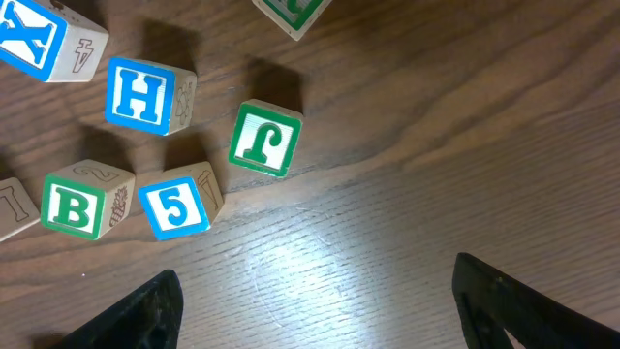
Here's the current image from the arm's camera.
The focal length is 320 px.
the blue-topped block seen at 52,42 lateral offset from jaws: left: 111 millimeters
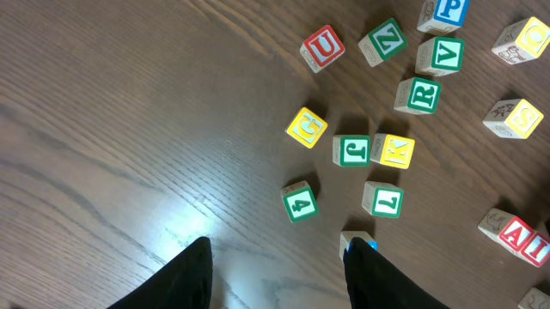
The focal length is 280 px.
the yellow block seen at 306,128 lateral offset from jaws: right: 28 millimeters
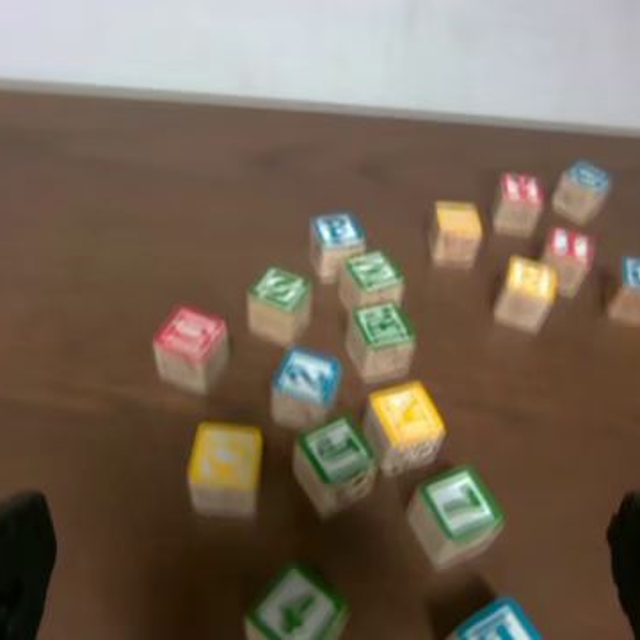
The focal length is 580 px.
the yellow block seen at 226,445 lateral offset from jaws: left: 47 millimeters
